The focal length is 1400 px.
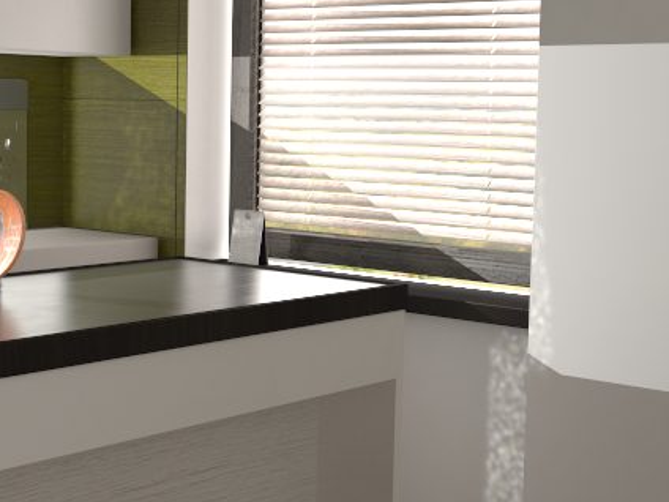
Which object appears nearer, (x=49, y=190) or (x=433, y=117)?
(x=433, y=117)

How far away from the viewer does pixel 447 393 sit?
11.9ft

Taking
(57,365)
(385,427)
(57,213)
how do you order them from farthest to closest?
(57,213) > (385,427) > (57,365)

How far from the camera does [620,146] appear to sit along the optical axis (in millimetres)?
3134

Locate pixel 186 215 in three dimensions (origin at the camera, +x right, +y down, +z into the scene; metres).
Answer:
(-0.44, -0.11, 4.16)

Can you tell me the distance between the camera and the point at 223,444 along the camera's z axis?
9.20ft

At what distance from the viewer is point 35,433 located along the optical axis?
2156 mm

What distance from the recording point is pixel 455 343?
3.58m

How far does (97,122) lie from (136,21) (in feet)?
1.17

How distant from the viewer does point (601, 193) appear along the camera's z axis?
317 centimetres

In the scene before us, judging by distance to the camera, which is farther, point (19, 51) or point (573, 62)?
point (19, 51)

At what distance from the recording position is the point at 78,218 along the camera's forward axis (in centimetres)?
445

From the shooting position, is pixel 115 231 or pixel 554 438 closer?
pixel 554 438

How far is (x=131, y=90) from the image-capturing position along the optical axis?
14.0 feet

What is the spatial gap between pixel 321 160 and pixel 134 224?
0.64 meters

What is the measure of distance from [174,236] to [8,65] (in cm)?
75

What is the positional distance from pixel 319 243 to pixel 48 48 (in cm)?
96

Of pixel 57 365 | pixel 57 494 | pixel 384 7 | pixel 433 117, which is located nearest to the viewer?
pixel 57 365

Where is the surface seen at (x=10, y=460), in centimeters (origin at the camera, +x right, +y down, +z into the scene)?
(-49, 32, 212)

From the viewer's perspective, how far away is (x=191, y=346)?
7.91 feet

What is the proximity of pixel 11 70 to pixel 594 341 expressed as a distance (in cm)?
207

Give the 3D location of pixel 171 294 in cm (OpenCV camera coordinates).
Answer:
(-31, 8, 268)

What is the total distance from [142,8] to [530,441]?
1802 mm
